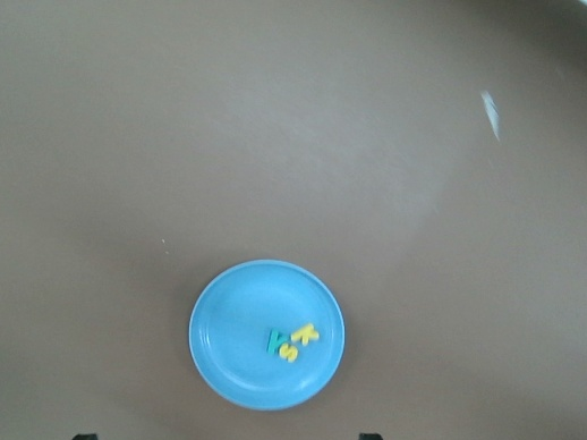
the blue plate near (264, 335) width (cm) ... 20
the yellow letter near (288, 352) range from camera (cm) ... 58
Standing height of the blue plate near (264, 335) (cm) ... 2
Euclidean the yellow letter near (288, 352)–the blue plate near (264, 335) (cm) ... 4
